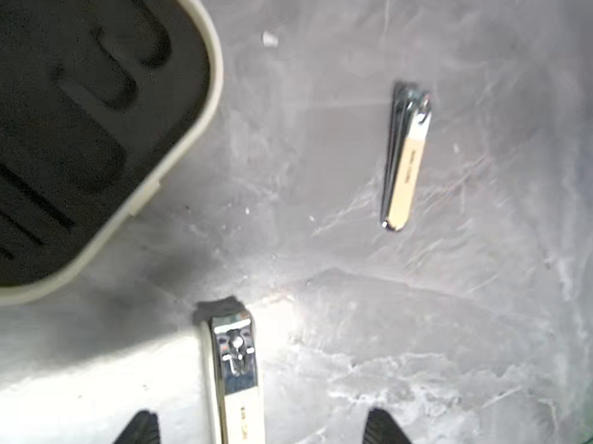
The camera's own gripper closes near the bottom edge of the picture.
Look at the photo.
Q: How far are you from the small clipper at (406, 157)? Measure from the fingertips. [mm] Tell me briefly.
A: Estimated at 117mm.
Q: Does the hand's line of travel pass the large clipper at (239, 419) at a distance of 26mm or less? Yes or no?
A: No.
Q: Tell me the distance from the viewpoint to the large clipper at (239, 419). [mm] Tell me briefly.
A: 148mm, roughly.
